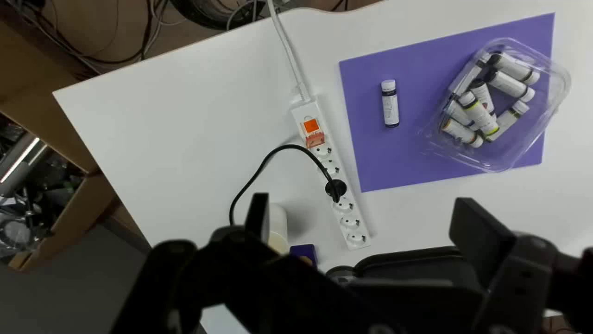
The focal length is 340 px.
The camera is separated from the purple mat at <384, 158> by 25.1 inches.
The camera sees the table at <199, 120> at a depth of 24.7 inches.
Given point <278, 176> and point <482, 85>, the farther one from the lens is point <278, 176>.
The Euclidean distance from the table at <199, 120> to the purple mat at <384, 158> measures 13.8 inches.
The camera is separated from point <174, 126> by 25.0 inches.
Point <537, 115> appears at a camera distance of 22.8 inches.
